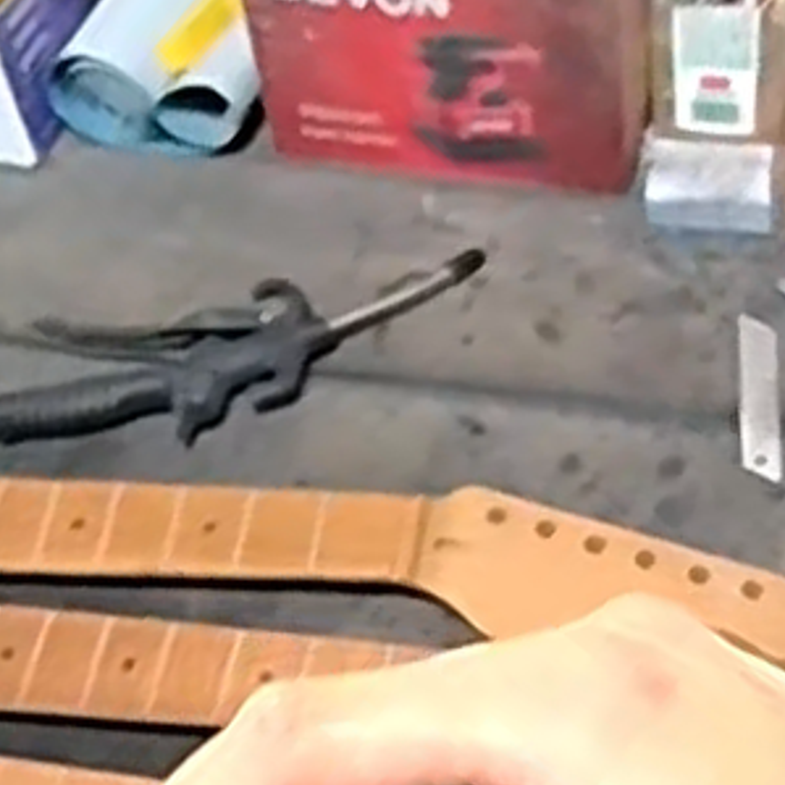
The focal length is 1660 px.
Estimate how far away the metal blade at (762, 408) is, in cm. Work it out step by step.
Edges: (757, 318), (762, 479)
True size ≈ 7.8 cm
Size in the image = √((762 - 757)² + (479 - 318)²) = 161 px
Distance from the camera = focal length · true size / size in the image = 1660 · 7.8 / 161 = 80.4 cm
